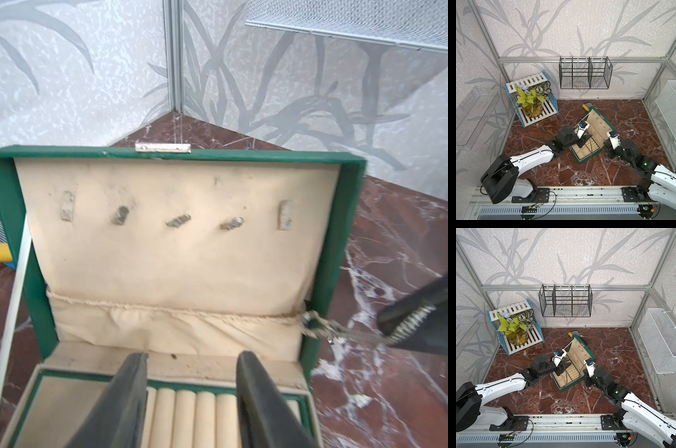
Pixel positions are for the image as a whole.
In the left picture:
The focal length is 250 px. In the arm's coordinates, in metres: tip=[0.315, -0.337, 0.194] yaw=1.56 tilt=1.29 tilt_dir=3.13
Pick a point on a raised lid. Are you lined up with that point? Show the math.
Raised lid: at (174, 248)
Spot straight below the gripper: (193, 435)
Offset right in the image ≈ -0.012 m
Offset up in the image ≈ 0.092 m
Image right, in the arm's axes = (cos(yaw), sin(yaw)) = (cos(1.56), sin(1.56)) = (0.011, 1.000)
Image up, in the arm's axes = (-sin(yaw), cos(yaw)) = (-1.000, 0.011)
Move = offset right × image right + offset up × image up = -0.012 × (0.011, 1.000) + 0.092 × (-1.000, 0.011) = (-0.092, -0.011) m
Target = tip + move = (0.315, -0.337) + (-0.092, -0.011) = (0.223, -0.348) m
Length of the move = √((-0.092)² + (-0.011)²) = 0.093 m
Lined up (within 0.02 m)? 0.093 ≥ 0.02, so no
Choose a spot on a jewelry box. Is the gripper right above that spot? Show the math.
Jewelry box: at (1, 186)
Spot straight below the gripper: (193, 435)
Offset right in the image ≈ -0.124 m
Offset up in the image ≈ 0.102 m
Image right, in the arm's axes = (cos(yaw), sin(yaw)) = (cos(1.56), sin(1.56)) = (0.011, 1.000)
Image up, in the arm's axes = (-sin(yaw), cos(yaw)) = (-1.000, 0.011)
Move = offset right × image right + offset up × image up = -0.124 × (0.011, 1.000) + 0.102 × (-1.000, 0.011) = (-0.103, -0.123) m
Target = tip + move = (0.315, -0.337) + (-0.103, -0.123) = (0.212, -0.460) m
Length of the move = √((-0.103)² + (-0.123)²) = 0.160 m
Lined up (within 0.02 m)? 0.160 ≥ 0.02, so no
